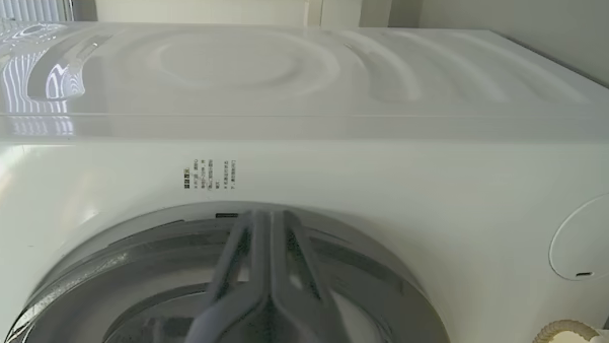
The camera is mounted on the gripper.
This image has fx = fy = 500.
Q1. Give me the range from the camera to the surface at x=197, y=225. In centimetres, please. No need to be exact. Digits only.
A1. 41

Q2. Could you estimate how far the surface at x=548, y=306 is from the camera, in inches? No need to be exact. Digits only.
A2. 22

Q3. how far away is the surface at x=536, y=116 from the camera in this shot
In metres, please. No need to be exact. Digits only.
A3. 0.47

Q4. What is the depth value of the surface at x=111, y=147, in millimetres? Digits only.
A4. 393

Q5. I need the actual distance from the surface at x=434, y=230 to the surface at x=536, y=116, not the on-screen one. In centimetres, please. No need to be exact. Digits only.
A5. 14

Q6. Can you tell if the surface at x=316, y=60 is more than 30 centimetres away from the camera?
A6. yes

